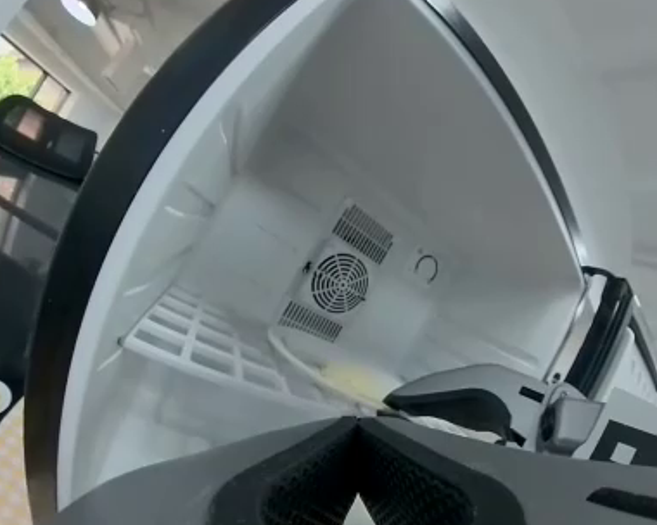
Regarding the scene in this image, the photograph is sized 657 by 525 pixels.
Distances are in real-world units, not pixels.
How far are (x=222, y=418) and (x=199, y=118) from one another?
35.9cm

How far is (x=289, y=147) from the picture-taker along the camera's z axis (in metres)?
0.297

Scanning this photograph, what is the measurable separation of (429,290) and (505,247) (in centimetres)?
15.5

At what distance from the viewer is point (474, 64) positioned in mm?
124

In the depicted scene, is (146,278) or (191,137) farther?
(146,278)

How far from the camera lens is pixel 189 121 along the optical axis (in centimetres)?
8.5

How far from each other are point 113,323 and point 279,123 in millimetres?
267

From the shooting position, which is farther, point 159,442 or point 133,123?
point 159,442

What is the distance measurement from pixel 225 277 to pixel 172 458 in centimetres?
21.0

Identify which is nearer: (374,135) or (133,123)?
(133,123)

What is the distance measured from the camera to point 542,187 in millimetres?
166

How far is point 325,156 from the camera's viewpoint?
12.34 inches

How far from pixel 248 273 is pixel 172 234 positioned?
182mm

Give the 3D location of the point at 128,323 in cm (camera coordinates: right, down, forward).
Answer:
(-10.6, 3.0, 11.9)

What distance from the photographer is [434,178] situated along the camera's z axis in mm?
244

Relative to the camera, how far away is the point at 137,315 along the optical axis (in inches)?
5.15

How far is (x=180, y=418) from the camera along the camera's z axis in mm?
270

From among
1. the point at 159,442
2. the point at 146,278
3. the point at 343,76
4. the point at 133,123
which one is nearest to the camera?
the point at 133,123

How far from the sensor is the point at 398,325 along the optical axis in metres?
0.391

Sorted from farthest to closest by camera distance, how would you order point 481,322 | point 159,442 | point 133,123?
1. point 481,322
2. point 159,442
3. point 133,123

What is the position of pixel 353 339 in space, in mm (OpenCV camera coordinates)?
(36, 113, 369)

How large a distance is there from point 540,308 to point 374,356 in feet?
0.804

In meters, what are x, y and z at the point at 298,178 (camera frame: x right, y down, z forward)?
(-0.036, -0.100, 0.308)
